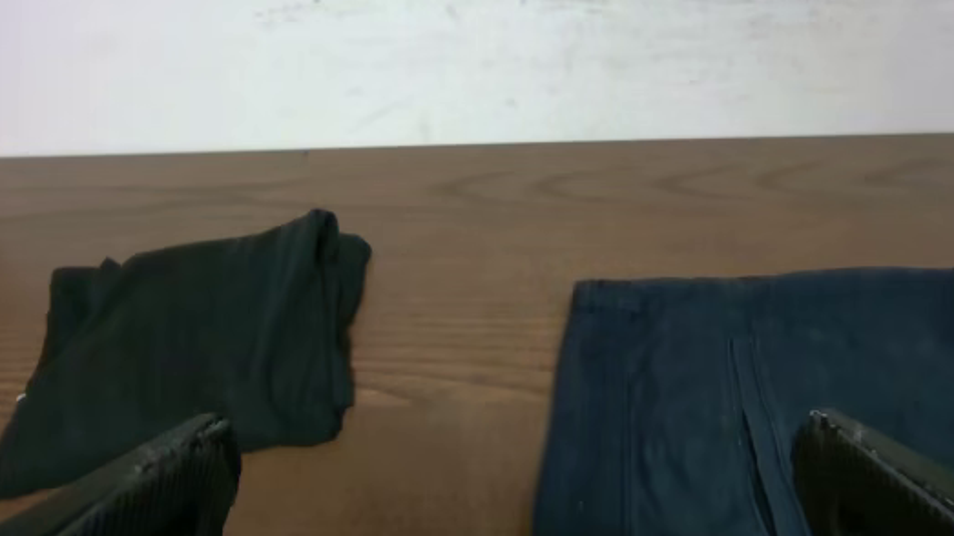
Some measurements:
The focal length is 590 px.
In image terms, is the black garment @ [196, 330] left of the end effector? (yes/no)
yes
In image terms, is the cloth @ [945, 352] left of the end effector? (yes/no)
no
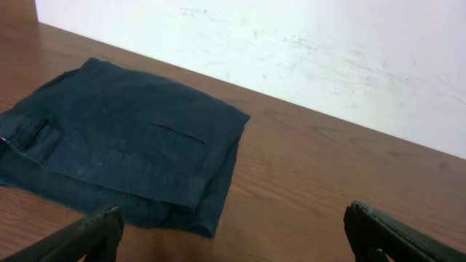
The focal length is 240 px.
In image terms, is the black garment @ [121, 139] left of the end effector? (yes/no)
yes
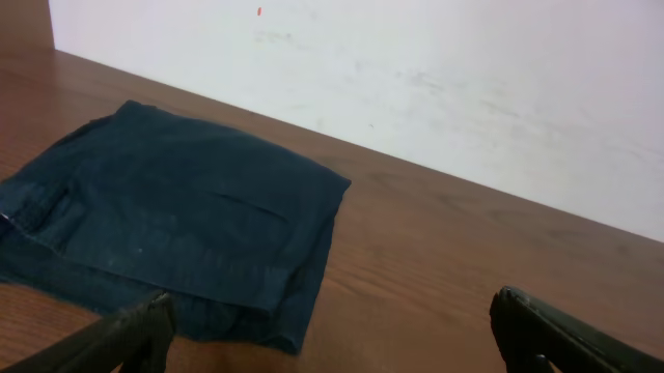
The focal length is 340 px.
In image terms, is the black garment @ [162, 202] left of the end effector? (yes/no)
yes
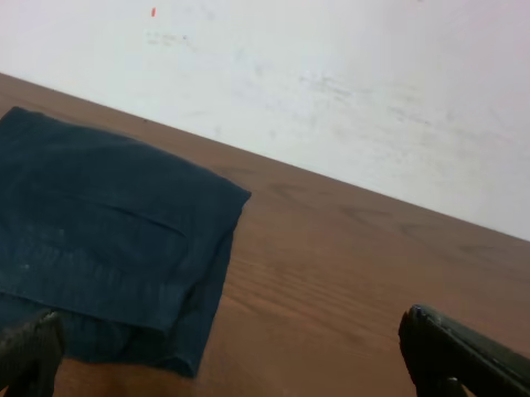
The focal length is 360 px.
In image terms, is the garment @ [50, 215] left of the end effector? (yes/no)
yes
